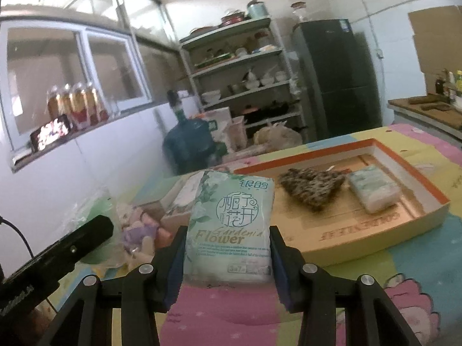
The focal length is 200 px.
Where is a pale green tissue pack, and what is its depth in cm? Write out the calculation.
Pixel: (231, 226)
Edge pixels: (187, 228), (269, 229)
Size in the image = √((269 − 187)² + (229 − 228)²) = 82 px
Actual size ≈ 4.5 cm
Distance = focal length × actual size / size in the image = 200 × 4.5 / 82 = 11.0 cm
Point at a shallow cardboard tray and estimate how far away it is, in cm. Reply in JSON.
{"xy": [378, 239], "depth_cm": 14.5}
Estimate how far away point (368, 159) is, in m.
0.309
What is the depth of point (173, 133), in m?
1.072
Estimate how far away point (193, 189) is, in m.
0.309
